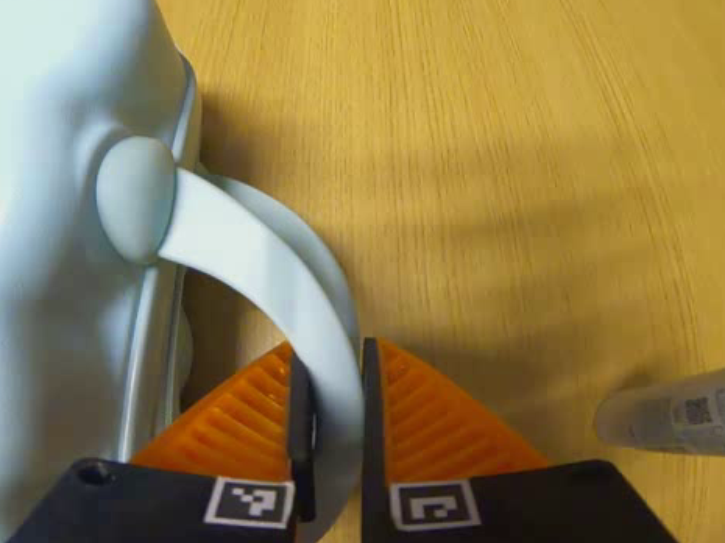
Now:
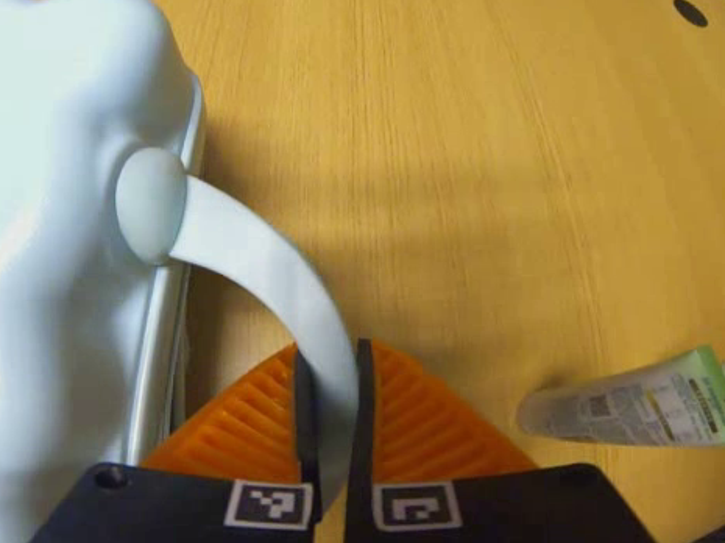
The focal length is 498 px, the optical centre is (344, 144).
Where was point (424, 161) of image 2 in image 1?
[475, 128]
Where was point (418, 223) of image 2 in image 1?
[472, 200]
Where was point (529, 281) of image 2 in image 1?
[607, 262]
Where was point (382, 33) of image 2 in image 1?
out of view
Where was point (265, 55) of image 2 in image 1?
[290, 27]
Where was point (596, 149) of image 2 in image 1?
[670, 106]
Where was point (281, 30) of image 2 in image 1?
[306, 0]
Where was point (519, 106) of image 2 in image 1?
[579, 63]
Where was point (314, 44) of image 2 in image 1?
[343, 11]
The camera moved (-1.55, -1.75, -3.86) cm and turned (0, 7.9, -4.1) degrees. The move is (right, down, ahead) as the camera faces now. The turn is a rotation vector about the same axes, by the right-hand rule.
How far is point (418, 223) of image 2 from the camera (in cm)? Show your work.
Same point in image 1: (472, 200)
Lens distortion: too large to triangulate
Estimated depth ~ 27.6 cm
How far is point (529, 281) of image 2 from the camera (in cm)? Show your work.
Same point in image 1: (607, 262)
Lens distortion: too large to triangulate
Estimated depth ~ 26.3 cm
